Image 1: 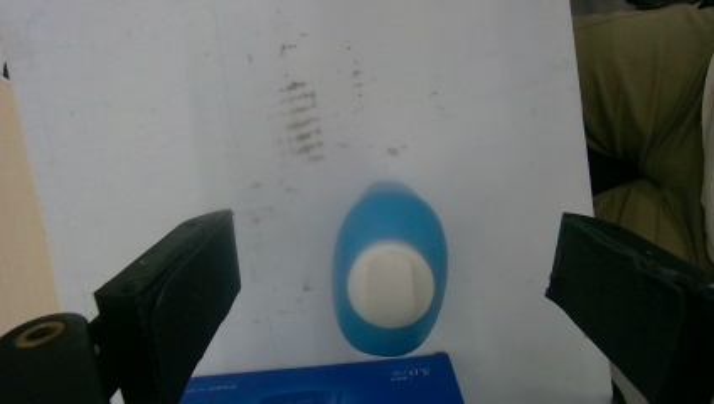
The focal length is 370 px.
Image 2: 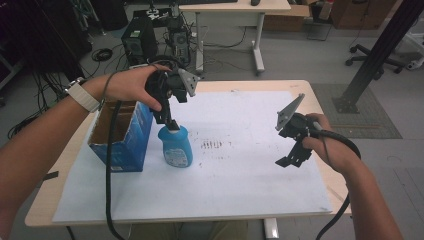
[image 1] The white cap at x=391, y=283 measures 3.2 cm across.
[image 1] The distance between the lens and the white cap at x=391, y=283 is 13.3 cm.
